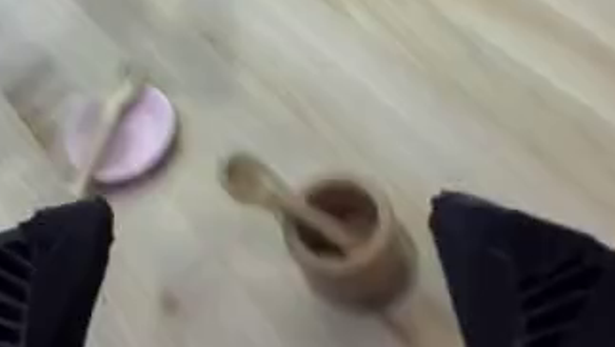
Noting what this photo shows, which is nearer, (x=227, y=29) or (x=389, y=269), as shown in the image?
(x=389, y=269)

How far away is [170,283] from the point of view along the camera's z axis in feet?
1.394

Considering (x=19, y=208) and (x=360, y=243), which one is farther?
(x=19, y=208)

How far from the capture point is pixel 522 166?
16.45 inches

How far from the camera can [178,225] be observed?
0.443 metres

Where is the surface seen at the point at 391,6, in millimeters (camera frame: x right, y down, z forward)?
(59, -118, 496)

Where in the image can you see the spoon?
(269,197)

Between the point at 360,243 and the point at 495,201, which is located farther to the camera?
the point at 495,201

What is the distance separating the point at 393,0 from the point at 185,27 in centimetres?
15.6

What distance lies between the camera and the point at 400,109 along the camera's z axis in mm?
453

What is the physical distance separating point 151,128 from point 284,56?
0.107m

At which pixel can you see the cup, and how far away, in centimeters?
(345, 243), 38.0 centimeters

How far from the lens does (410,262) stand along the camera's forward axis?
402mm

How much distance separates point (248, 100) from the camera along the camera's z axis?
0.480 meters

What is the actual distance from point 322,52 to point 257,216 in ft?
0.426

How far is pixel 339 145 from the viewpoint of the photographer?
44.9 centimetres

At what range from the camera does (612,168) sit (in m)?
0.407

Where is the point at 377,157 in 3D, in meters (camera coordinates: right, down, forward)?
(0.044, -0.010, 0.440)

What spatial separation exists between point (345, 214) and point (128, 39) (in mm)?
248
